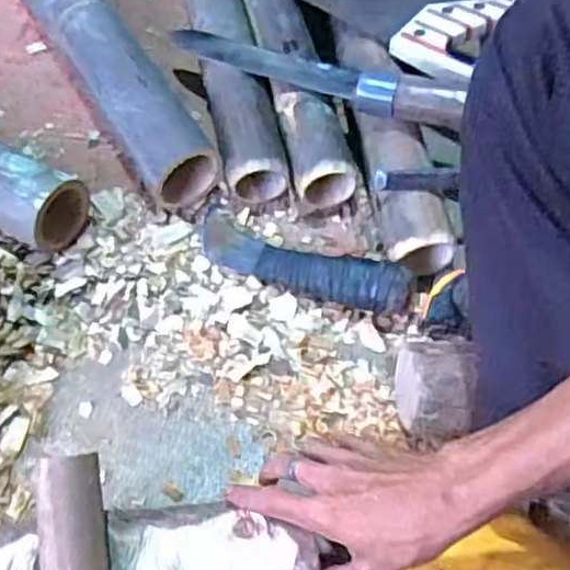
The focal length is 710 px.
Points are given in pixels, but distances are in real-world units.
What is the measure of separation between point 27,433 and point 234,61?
408 mm

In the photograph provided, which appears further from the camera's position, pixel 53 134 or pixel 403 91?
pixel 53 134

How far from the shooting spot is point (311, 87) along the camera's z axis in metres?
0.687

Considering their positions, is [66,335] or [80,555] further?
[66,335]

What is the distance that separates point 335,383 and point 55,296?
0.265 meters

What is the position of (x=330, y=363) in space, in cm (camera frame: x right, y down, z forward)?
(3.7, 6.8, 61.7)

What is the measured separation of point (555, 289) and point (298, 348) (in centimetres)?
24.1

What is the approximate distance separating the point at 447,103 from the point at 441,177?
0.070 meters

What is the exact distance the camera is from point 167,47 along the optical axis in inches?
30.72

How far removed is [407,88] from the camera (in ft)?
2.152

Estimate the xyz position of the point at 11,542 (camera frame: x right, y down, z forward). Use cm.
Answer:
(-19.5, 18.4, 47.6)

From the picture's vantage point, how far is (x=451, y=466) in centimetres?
42.0

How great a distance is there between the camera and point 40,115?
2.433 ft

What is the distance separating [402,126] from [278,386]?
10.27 inches

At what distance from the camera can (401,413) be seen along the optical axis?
0.568m

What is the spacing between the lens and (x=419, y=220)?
62.5cm

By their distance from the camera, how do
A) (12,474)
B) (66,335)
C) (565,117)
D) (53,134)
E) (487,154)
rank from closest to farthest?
(565,117) → (487,154) → (12,474) → (66,335) → (53,134)

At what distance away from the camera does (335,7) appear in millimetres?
742

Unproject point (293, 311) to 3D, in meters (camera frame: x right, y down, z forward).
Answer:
(0.006, 0.024, 0.639)

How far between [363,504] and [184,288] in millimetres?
285

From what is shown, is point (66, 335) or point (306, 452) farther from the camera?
point (66, 335)

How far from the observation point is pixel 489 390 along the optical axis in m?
0.530

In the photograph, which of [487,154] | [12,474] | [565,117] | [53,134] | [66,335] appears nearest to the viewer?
[565,117]
